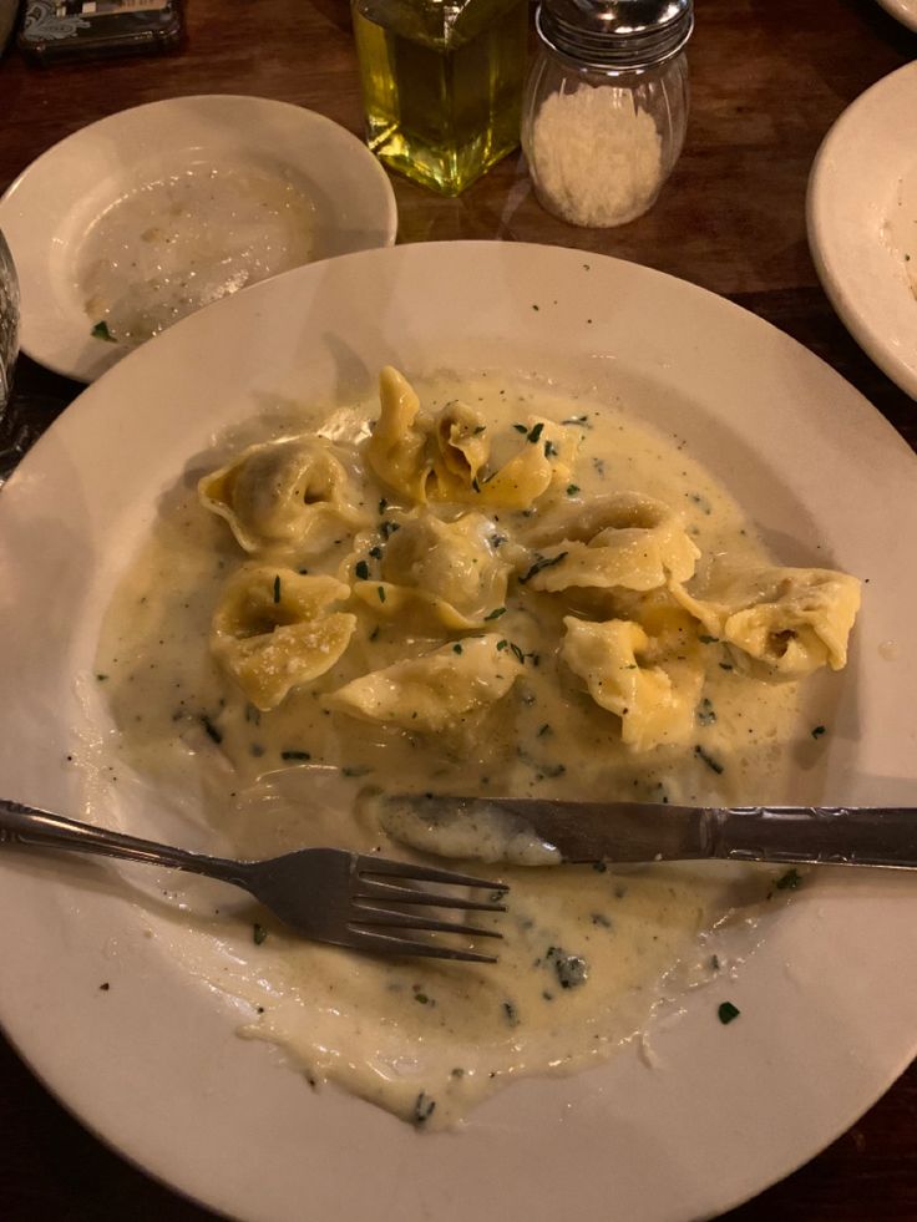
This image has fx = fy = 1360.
3D dist the stuffed pasta piece located at (432, 685) to the fork tine located at (421, 873): 2.3 inches
true length of the stuffed pasta piece located at (432, 685): 2.3 inches
